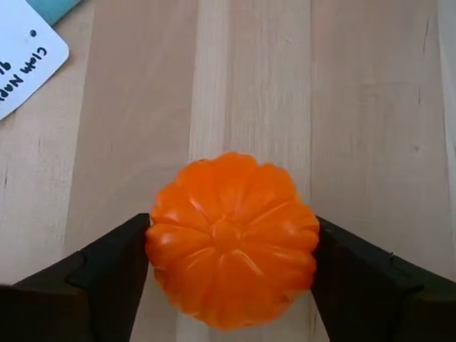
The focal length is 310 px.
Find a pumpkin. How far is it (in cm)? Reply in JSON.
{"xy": [232, 233], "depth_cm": 7.2}
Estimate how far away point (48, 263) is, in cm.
11.3
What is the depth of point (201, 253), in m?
0.073
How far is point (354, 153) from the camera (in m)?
0.112
